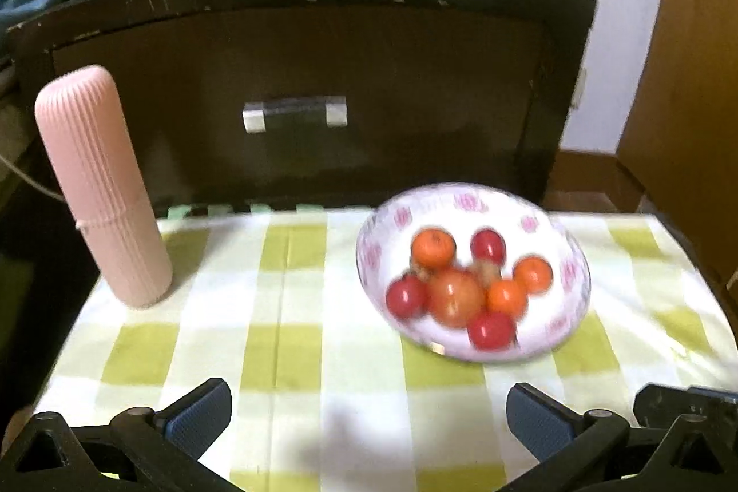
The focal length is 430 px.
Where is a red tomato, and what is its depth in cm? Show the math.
Position in the image: (492, 330)
Endpoints: (491, 311), (491, 350)
Span in the image = 350 - 311 = 39 px
Real span ≈ 2.6 cm
Depth = focal length × real span / span in the image = 430 × 2.6 / 39 = 28.7 cm
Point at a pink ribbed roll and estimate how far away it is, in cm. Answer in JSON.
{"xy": [79, 108], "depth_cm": 19.6}
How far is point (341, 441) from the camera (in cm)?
25.6
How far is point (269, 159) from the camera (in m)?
0.396
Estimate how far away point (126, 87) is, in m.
0.311
